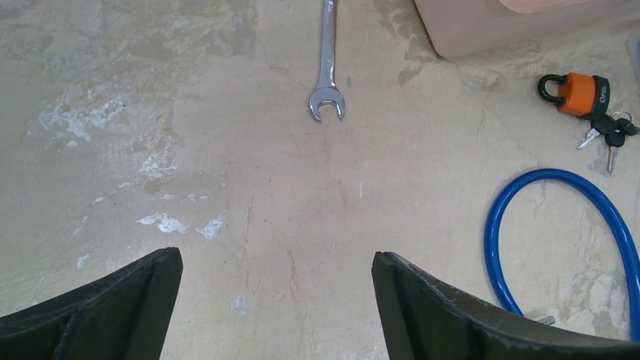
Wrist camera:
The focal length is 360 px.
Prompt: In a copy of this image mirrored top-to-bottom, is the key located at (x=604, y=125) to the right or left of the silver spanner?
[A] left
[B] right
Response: [B]

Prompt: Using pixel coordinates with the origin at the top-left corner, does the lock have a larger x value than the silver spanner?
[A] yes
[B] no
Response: [A]

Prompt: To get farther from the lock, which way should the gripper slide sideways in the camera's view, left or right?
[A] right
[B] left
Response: [B]

